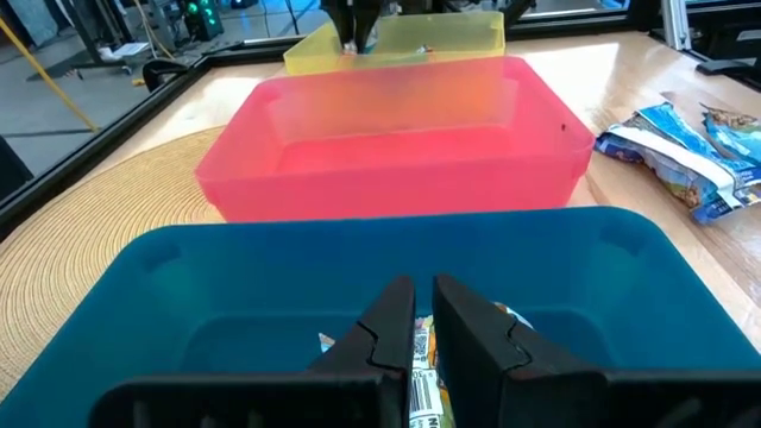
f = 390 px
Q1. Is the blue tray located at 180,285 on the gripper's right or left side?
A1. left

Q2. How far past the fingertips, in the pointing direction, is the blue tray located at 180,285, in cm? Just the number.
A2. 9.3

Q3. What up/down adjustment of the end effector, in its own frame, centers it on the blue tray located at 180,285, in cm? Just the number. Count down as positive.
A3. 5.4

